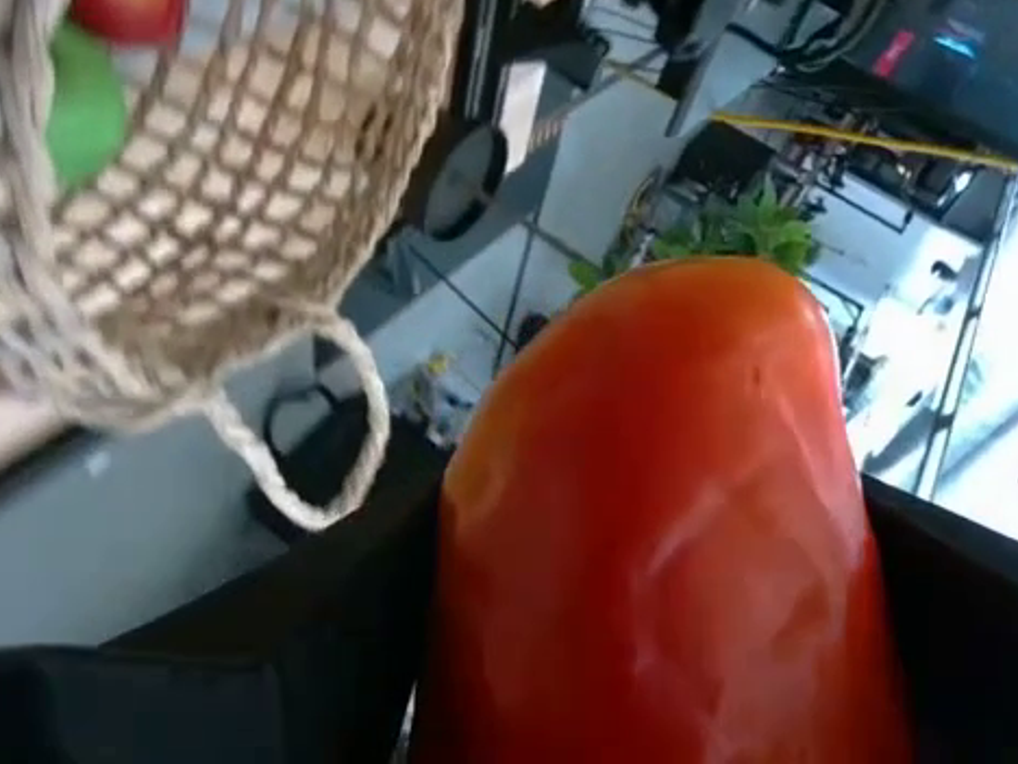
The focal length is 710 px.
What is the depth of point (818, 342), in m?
0.090
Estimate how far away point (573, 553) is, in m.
0.075
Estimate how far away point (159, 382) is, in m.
0.259
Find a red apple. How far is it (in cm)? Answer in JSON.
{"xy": [129, 11], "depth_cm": 32.3}
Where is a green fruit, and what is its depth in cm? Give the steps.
Position in the image: (85, 133)
Opposite edges: (83, 182), (91, 37)
Size in pixels = sqrt((91 - 83)^2 + (182 - 37)^2) = 145 px
Physical size ≈ 6.9 cm
Depth = focal length * physical size / size in pixels = 710 * 6.9 / 145 = 33.8 cm
